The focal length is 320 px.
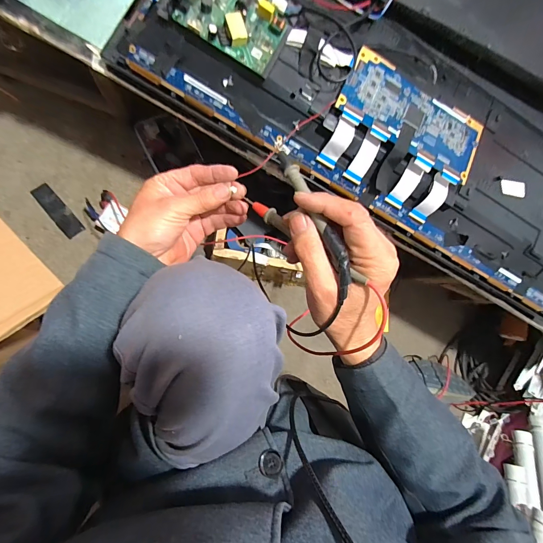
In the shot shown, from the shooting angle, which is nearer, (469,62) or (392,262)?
(392,262)

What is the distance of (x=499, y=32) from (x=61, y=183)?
0.768 metres

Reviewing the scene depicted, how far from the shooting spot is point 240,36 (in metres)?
0.352

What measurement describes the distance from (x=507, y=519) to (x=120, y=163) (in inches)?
29.77

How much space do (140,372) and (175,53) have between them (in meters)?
0.356

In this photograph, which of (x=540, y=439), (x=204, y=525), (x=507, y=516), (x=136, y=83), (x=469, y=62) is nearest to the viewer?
(x=204, y=525)

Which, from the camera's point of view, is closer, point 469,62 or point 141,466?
point 141,466

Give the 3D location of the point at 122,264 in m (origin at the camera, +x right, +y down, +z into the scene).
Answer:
(-0.134, -0.007, 0.284)

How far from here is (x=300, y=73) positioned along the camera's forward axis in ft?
1.266

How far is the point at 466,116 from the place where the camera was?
0.425 meters

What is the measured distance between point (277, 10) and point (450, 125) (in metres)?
0.259

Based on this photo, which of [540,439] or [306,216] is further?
[540,439]

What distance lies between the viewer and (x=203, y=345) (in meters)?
0.194

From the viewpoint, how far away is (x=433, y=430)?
286mm

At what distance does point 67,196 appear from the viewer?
0.620 m

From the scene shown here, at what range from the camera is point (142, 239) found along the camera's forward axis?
0.290 m

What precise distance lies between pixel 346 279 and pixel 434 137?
0.942 feet

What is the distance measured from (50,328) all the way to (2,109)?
59.1 cm

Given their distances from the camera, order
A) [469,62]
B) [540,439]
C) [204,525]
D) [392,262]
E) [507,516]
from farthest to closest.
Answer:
[540,439], [469,62], [507,516], [392,262], [204,525]

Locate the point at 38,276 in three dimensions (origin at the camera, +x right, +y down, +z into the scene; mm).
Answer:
(-286, 6, 390)

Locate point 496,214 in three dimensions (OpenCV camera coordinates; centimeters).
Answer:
(31.2, -7.9, 43.9)

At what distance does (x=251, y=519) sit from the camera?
199mm

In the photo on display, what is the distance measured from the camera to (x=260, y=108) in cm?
39.2
